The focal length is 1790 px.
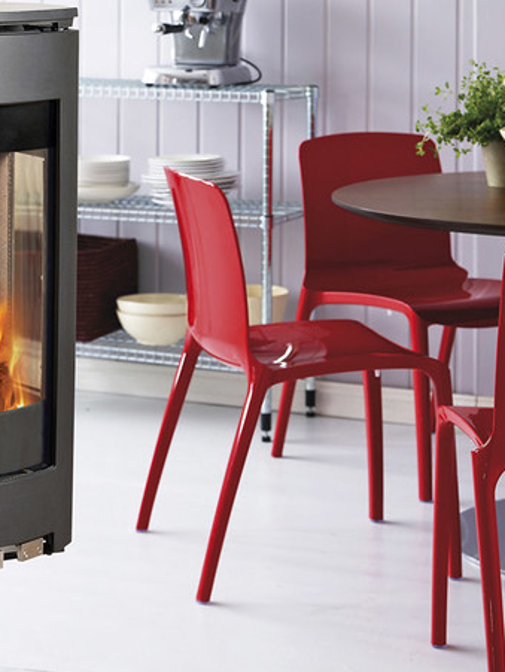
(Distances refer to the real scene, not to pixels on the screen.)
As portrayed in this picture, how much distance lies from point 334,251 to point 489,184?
57cm

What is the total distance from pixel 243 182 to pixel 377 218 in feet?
5.99

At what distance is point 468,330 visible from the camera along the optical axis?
492 cm

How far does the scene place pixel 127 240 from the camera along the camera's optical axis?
529 cm

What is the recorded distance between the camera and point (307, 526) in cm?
398

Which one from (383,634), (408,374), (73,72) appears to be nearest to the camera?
(73,72)

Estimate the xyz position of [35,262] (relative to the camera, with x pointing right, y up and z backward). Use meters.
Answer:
(-0.28, 0.09, -2.32)

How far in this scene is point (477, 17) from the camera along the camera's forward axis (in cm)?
475

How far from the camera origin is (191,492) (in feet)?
14.0

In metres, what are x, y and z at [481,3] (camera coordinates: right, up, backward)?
(0.60, 0.88, -4.74)

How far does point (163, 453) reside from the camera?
3909 mm

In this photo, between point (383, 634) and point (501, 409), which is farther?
point (383, 634)

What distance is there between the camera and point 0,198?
2274 mm

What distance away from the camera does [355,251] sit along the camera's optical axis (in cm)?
431

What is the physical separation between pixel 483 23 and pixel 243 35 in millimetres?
709

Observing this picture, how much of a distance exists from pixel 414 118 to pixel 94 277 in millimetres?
1009

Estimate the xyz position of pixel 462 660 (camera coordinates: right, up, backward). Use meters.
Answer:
(0.37, -0.57, -3.17)

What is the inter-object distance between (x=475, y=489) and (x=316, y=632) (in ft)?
1.97

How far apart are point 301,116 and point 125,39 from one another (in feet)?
1.92

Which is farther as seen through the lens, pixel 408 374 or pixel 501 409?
pixel 408 374

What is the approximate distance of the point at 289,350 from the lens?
3.60 meters

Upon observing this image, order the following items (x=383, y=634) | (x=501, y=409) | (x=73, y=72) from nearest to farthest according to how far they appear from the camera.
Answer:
(x=73, y=72) < (x=501, y=409) < (x=383, y=634)

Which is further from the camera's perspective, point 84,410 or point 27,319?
point 84,410
